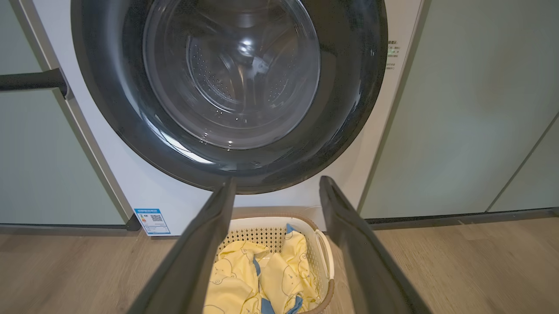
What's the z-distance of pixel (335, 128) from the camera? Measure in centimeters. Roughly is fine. 40 cm
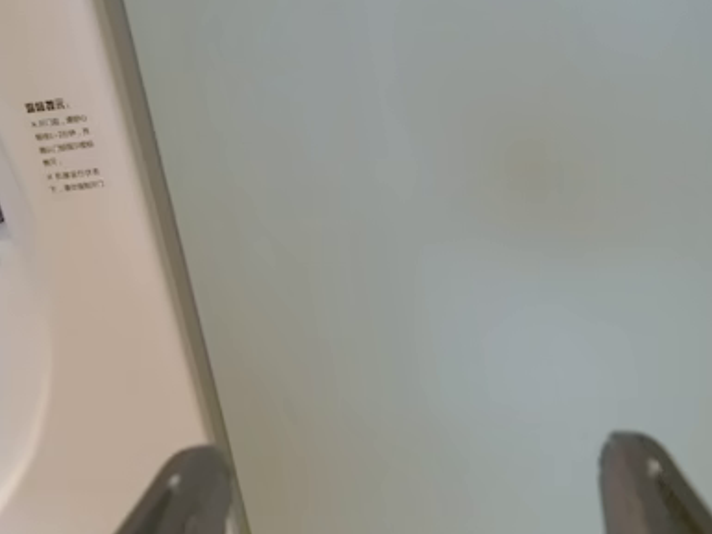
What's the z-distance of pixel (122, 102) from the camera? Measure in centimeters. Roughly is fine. 48 cm
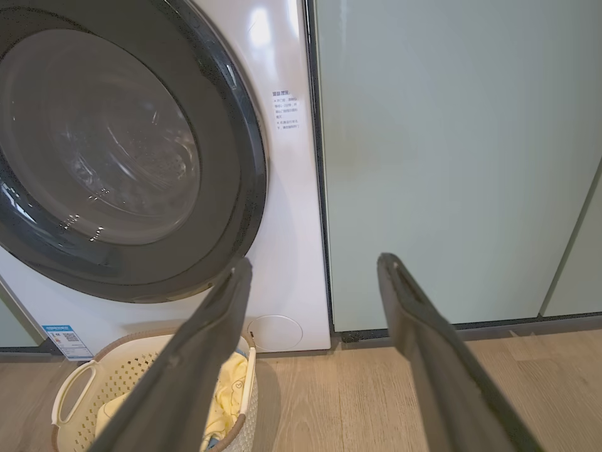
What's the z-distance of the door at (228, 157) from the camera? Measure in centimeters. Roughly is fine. 41 cm
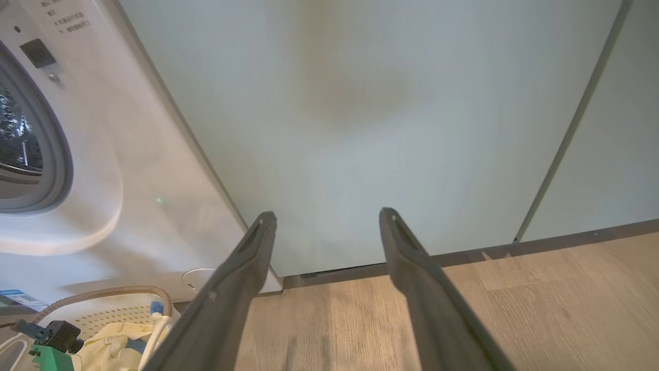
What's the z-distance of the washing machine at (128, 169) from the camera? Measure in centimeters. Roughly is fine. 29 cm
